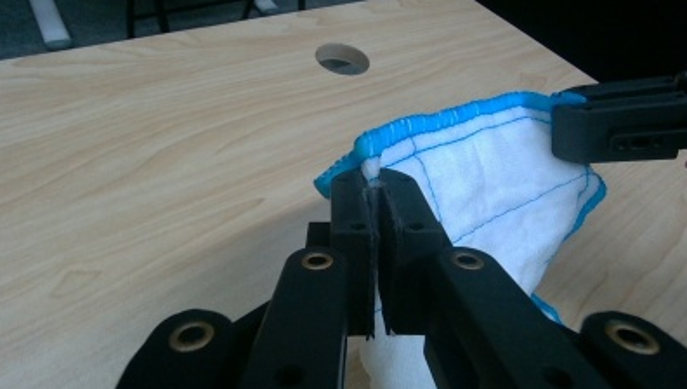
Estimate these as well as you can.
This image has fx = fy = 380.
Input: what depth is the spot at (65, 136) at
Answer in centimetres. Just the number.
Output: 22.4
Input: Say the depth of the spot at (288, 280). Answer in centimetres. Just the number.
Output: 6.6
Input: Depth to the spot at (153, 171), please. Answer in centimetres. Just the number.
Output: 22.2
